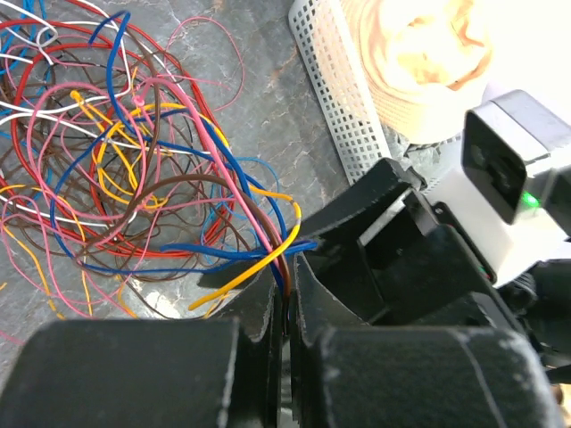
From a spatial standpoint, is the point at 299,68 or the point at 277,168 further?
the point at 299,68

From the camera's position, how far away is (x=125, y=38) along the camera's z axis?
12.68 inches

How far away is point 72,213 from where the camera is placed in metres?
0.280

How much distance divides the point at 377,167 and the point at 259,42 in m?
0.310

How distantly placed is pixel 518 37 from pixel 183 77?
18.05 inches

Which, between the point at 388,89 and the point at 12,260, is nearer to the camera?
the point at 12,260

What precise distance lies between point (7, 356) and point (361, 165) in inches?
15.61

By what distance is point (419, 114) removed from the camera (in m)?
0.460

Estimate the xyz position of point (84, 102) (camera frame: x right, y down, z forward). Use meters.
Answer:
(-0.173, -0.094, 0.291)

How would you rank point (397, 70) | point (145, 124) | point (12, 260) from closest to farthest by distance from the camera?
point (12, 260) → point (145, 124) → point (397, 70)

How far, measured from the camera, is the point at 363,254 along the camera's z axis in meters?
0.197

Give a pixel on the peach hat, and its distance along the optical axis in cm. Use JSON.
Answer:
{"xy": [426, 53], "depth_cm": 42.8}

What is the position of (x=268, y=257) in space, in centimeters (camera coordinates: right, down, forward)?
(-0.8, 1.6, 13.1)

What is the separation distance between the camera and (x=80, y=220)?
0.940 ft

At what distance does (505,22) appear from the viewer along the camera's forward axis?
1.585ft

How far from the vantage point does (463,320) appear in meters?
0.132

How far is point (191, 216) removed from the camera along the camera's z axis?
35.2 cm

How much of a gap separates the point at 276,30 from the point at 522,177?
1.295 ft
